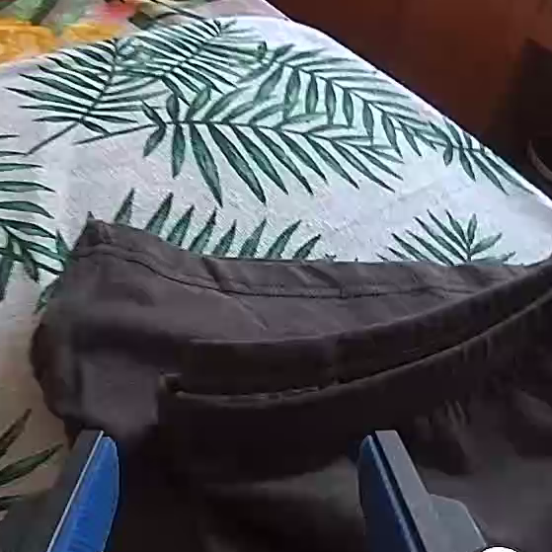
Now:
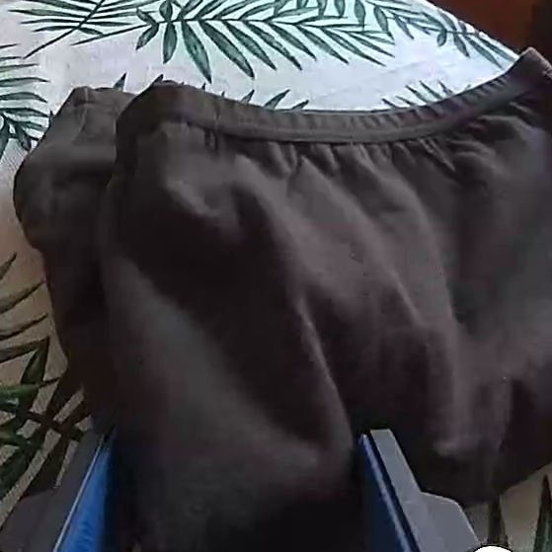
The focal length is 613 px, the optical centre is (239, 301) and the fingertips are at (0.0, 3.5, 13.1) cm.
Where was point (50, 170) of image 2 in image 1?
[69, 330]
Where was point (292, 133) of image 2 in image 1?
[316, 311]
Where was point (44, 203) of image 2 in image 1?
[66, 371]
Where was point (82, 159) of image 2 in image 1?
[101, 318]
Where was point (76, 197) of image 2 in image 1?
[97, 366]
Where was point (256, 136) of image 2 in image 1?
[280, 311]
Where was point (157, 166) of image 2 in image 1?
[180, 338]
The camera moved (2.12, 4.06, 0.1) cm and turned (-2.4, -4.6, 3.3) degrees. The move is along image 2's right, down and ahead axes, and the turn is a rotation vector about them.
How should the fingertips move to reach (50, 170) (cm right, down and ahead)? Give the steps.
Match in image 1: (69, 330)
Lens distortion: noticeable, but triangulation still works here
With the camera's turn undone = (69, 330) rotated by (2.4, 4.6, -3.3) degrees = (122, 312)
Shift in y = 312 - 170 = 142 px
Pixels from centre = 312 - 301 = 11 px
Depth = (focal length × move down - pixels from centre × move ahead) / shift = (613 × 4.06 - 11 × 0.1) / 142 = (2488.78 - 1.1) / 142 = 2487.68 / 142 = 17.5 cm
Right of the camera ≈ -5.7 cm
Down from the camera ≈ -4.0 cm
Offset = (right, down, depth) - fingertips = (-5.7, -4.0, 17.5) - (0.0, 3.5, 13.1) = (-5.7, -7.5, 4.4) cm
Between the fingers? no
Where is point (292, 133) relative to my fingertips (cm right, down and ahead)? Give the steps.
Match in image 1: (316, 311)
Lens distortion: small
With the camera's turn undone = (316, 311) rotated by (2.4, 4.6, -3.3) degrees = (366, 279)
Shift in y = 279 - 133 = 146 px
Pixels from centre = 279 - 301 = -22 px
Depth = (focal length × move down - pixels from centre × move ahead) / shift = (613 × 4.06 - (-22) × 0.1) / 146 = (2488.78 - (-2.2)) / 146 = 2490.98 / 146 = 17.1 cm
Right of the camera = (x - centre x) × depth / focal length = (292 - 239) × 17.1 / 613 = 1.5 cm
Down from the camera = (y - centre y) × depth / focal length = (133 - 301) × 17.1 / 613 = -4.7 cm
Offset = (right, down, depth) - fingertips = (1.5, -4.7, 17.1) - (0.0, 3.5, 13.1) = (1.5, -8.2, 4.0) cm
Between the fingers? no
